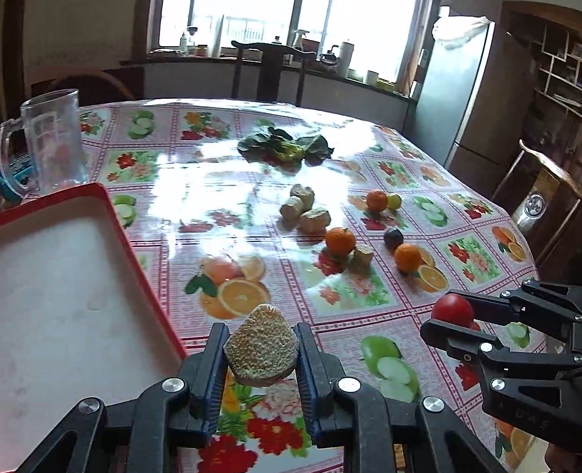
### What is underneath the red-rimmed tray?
A fruit-patterned tablecloth

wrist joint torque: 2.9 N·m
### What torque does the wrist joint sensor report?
2.9 N·m

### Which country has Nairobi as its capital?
Kenya

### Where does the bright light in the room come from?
Bright daylight comes in through the windows at the back and shines off the table.

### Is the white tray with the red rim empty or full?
The part of the tray in view is empty.

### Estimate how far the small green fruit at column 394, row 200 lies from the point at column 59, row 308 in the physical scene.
473 millimetres or so.

